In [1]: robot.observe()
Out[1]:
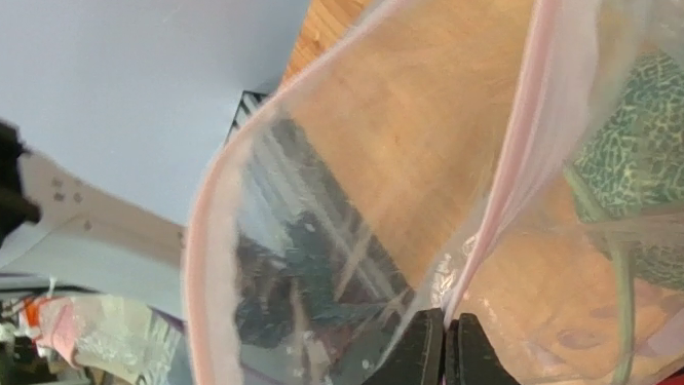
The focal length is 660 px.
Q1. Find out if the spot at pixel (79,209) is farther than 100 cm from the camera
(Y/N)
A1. N

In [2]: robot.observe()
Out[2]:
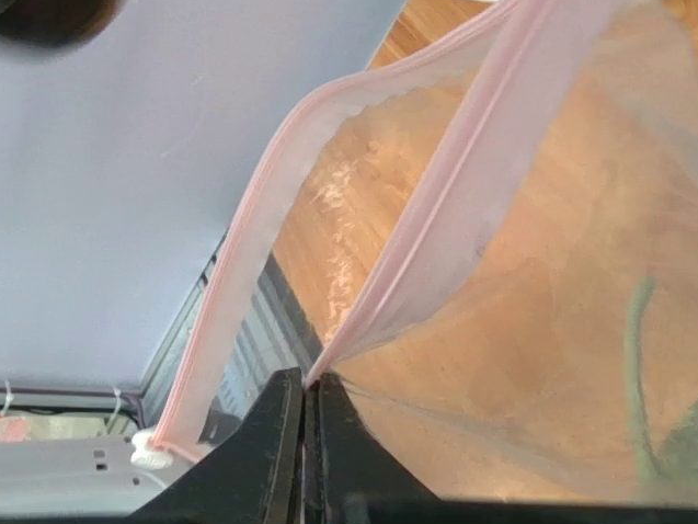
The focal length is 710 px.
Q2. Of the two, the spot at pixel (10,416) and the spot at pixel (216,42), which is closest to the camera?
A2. The spot at pixel (216,42)

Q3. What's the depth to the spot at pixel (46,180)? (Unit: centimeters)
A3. 67.4 cm

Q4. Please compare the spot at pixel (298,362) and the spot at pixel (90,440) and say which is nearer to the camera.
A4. The spot at pixel (90,440)

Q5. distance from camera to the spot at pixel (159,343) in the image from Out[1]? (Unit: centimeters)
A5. 96.6 cm

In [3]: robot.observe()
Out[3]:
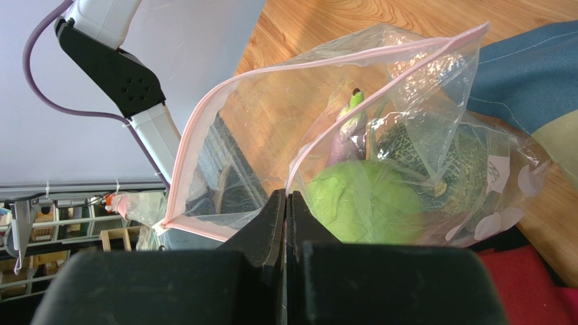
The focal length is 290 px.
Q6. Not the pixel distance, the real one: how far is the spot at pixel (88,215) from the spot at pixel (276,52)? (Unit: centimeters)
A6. 436.2 cm

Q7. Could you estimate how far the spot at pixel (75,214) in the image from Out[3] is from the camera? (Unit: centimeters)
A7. 383.0 cm

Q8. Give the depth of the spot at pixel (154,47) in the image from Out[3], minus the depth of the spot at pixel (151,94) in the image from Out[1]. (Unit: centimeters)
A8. -17.2 cm

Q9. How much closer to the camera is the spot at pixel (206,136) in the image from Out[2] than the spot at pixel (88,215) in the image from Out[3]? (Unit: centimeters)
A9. 320.0 cm

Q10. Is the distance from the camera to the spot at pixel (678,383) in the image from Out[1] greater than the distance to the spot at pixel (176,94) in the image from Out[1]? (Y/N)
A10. N

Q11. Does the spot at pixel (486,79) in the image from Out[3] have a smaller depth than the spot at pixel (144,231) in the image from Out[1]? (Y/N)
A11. Y

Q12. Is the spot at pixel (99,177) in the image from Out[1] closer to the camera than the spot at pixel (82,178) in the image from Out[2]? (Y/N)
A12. N

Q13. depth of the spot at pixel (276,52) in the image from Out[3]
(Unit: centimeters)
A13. 58.7 cm

